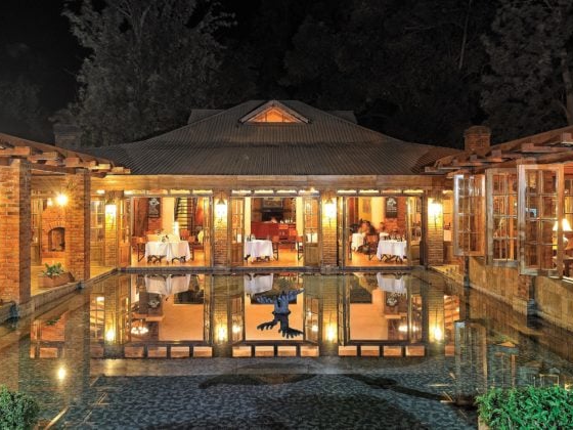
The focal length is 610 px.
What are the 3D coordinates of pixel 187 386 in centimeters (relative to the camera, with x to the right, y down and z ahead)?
(-111, 192, 685)

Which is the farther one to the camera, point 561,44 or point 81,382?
point 561,44

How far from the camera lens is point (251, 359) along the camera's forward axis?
26.3 ft

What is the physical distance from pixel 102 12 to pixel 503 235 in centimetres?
3381

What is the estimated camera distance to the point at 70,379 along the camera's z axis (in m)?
7.08

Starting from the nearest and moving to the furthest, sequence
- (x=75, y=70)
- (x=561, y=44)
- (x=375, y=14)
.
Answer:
(x=561, y=44)
(x=375, y=14)
(x=75, y=70)

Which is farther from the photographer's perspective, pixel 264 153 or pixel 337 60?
pixel 337 60

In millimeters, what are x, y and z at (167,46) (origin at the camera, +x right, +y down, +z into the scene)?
(-7487, -10571, 38420)

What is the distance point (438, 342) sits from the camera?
898 centimetres

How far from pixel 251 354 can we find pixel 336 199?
10.6 meters

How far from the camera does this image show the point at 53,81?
62.0 m

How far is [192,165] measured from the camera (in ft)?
63.1

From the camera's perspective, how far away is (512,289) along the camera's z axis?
12.0 meters

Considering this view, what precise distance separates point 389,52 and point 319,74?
571 centimetres

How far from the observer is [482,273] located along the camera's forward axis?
14.0m

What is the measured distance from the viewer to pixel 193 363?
7.83m

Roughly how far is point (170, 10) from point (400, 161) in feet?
81.7

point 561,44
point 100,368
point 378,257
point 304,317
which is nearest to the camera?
point 100,368

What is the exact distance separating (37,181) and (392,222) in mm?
12840

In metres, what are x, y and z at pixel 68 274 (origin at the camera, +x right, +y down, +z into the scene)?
(-5.07, 1.39, 14.19)

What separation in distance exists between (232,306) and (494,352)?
17.8 feet

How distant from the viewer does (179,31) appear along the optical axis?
38862 mm

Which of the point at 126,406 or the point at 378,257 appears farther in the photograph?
the point at 378,257
